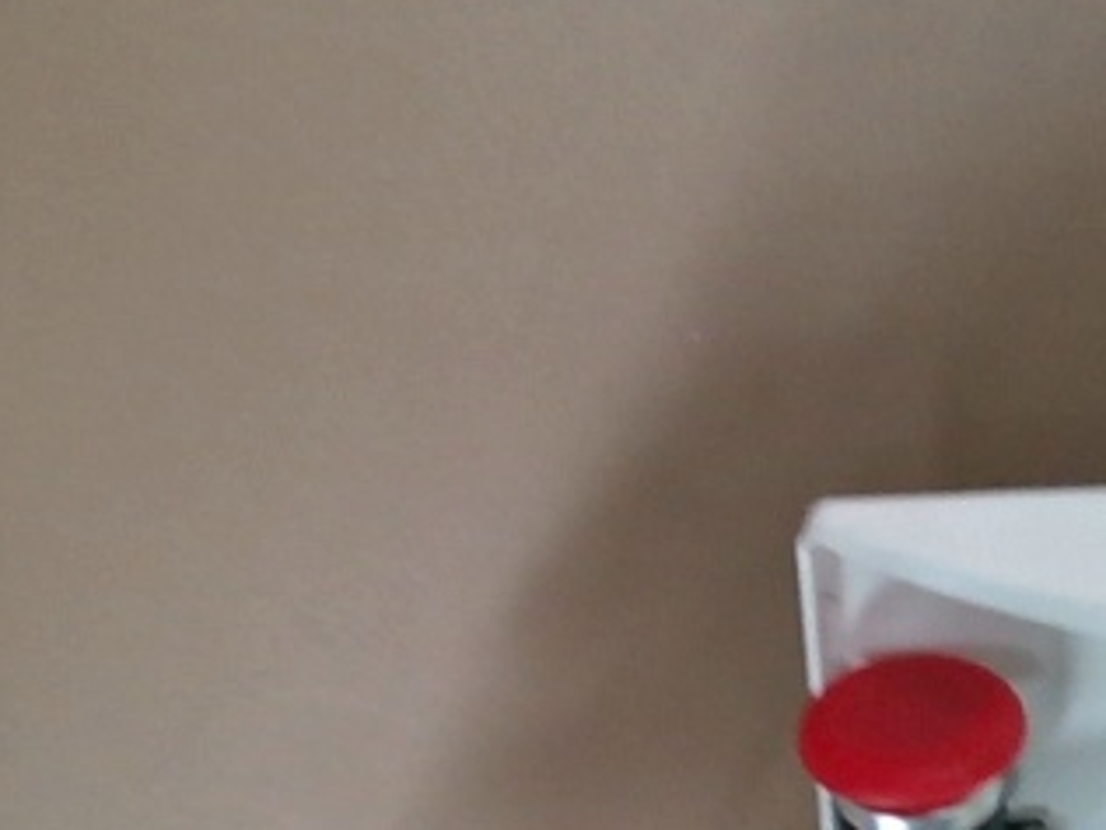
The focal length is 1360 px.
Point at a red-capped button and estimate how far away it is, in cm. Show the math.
Location: (904, 733)
Edge pixels: (817, 781), (1005, 687)
Apparent size = sqrt((1005 - 817)^2 + (781 - 687)^2) = 210 px
Physical size ≈ 3.9 cm
Depth = focal length * physical size / apparent size = 1360 * 3.9 / 210 = 25.3 cm
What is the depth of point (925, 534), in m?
0.218
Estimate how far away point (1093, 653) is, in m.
0.259
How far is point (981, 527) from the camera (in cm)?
21.7
